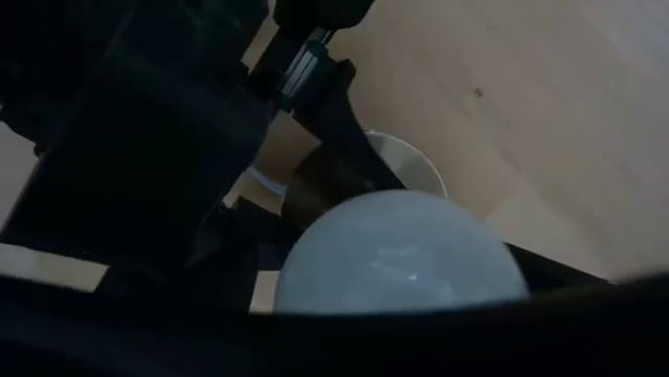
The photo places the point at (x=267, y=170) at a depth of 0.210 metres.
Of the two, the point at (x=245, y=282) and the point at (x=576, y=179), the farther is the point at (x=576, y=179).
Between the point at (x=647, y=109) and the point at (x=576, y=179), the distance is 0.051 metres.
